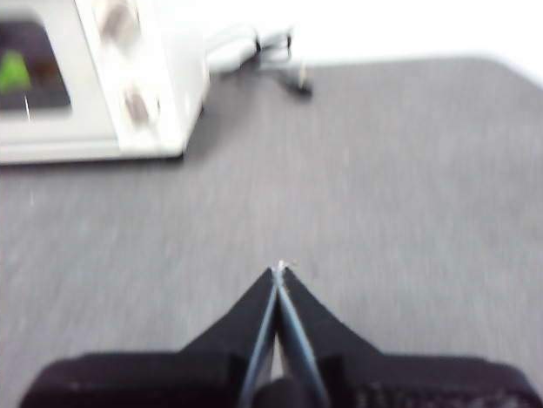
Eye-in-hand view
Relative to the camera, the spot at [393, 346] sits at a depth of 24 centimeters.
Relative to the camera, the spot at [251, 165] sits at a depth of 43 centimeters.
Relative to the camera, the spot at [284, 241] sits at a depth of 33 centimeters.
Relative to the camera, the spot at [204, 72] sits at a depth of 52 centimeters.
